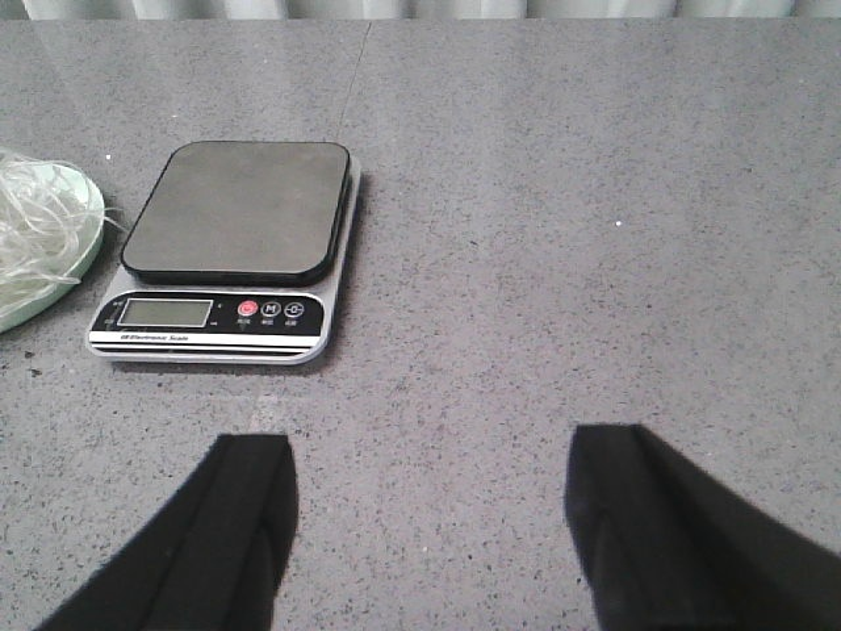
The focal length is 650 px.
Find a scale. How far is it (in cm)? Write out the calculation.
Position in the image: (229, 275)
Edges: (123, 249), (345, 254)
Apparent size = √((345 - 123)² + (254 - 249)²) = 222 px
True size ≈ 14.2 cm
Distance from the camera = focal length × true size / apparent size = 650 × 14.2 / 222 = 41.6 cm
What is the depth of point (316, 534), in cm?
32.6
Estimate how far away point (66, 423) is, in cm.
37.7
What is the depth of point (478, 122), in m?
0.574
